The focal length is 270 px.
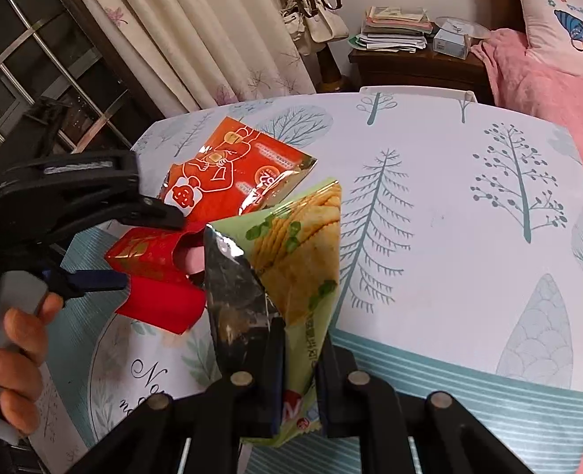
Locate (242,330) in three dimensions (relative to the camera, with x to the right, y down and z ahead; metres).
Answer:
(-0.021, 0.039, 0.109)

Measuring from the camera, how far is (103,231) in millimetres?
319

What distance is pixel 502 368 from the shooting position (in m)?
0.10

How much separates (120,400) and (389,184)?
289mm

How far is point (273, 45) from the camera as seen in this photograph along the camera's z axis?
60.5 centimetres

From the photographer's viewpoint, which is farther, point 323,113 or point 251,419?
point 323,113

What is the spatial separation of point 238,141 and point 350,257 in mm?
153

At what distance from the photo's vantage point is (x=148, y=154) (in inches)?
15.01

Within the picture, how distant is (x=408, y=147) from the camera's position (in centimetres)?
20.1

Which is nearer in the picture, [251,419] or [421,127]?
[251,419]

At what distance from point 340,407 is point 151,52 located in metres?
0.67

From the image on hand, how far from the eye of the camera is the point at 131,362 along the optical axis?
18.8cm

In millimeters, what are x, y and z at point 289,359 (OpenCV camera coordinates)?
(-1, 47, 97)

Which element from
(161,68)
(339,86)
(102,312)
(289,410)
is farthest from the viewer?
(339,86)

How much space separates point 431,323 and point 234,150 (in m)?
0.21

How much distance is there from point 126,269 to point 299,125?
0.21 meters

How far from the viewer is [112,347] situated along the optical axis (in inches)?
8.04

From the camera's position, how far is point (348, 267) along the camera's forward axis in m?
0.17

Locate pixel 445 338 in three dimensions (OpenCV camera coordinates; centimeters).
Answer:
(8.4, 5.4, 12.3)

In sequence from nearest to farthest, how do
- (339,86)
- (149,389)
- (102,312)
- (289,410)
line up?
(289,410)
(149,389)
(102,312)
(339,86)

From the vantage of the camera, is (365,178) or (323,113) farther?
(323,113)

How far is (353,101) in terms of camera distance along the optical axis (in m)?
0.26

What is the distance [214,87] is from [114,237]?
1.468ft
